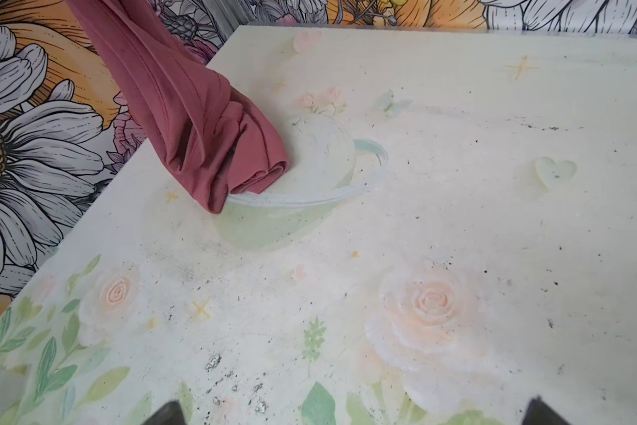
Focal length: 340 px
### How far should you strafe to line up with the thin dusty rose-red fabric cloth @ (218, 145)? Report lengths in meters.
left 0.155 m

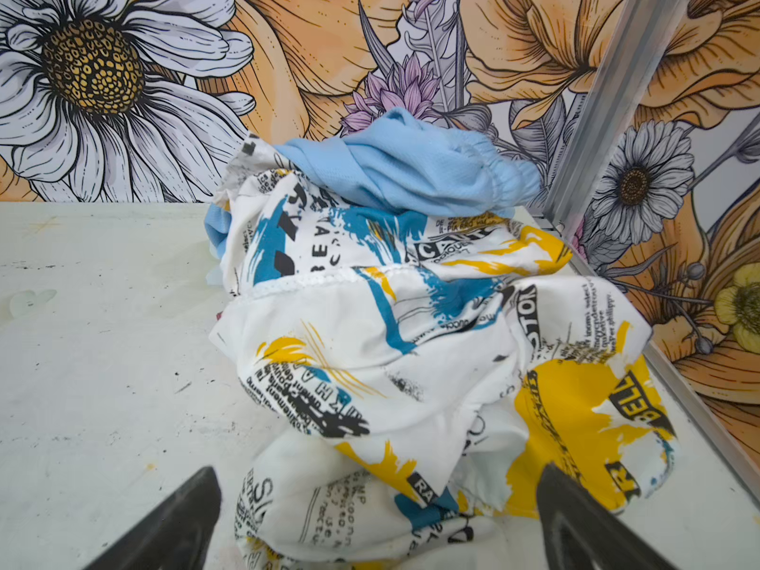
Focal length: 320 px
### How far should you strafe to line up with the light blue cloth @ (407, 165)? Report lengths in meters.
right 0.018 m

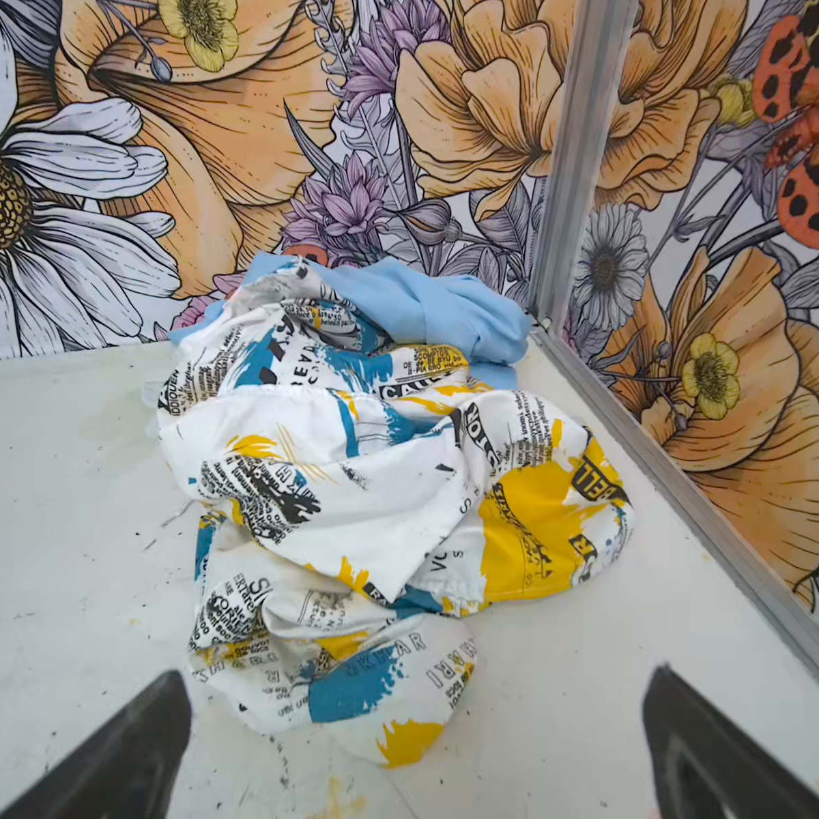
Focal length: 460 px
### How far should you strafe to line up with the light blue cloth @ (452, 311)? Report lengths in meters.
right 0.031 m

